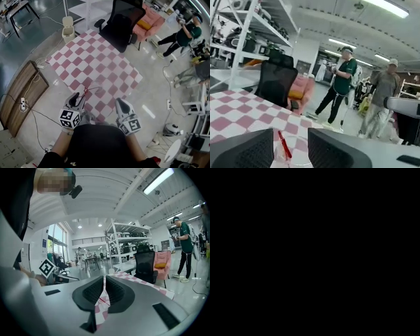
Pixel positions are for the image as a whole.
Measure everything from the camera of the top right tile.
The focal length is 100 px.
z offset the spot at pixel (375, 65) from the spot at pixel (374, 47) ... 0.8 m
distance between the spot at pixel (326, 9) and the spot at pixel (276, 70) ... 2.6 m
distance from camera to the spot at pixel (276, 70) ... 1.3 m
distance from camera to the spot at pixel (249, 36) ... 1.0 m
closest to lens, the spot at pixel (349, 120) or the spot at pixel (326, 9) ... the spot at pixel (326, 9)
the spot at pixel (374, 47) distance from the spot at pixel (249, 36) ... 4.7 m
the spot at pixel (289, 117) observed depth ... 0.6 m
